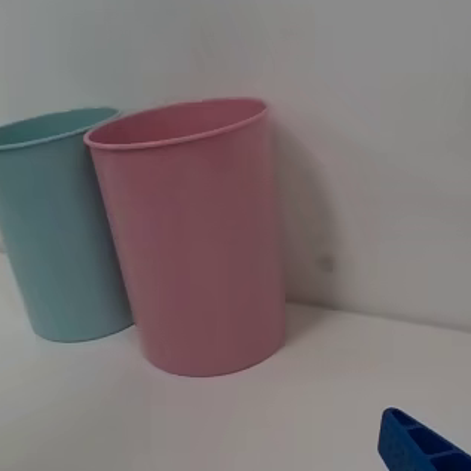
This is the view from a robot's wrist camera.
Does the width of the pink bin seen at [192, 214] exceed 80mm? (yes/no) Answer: Yes
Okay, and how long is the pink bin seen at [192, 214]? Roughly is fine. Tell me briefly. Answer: around 267mm
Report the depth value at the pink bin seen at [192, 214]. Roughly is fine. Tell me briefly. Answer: About 468mm.
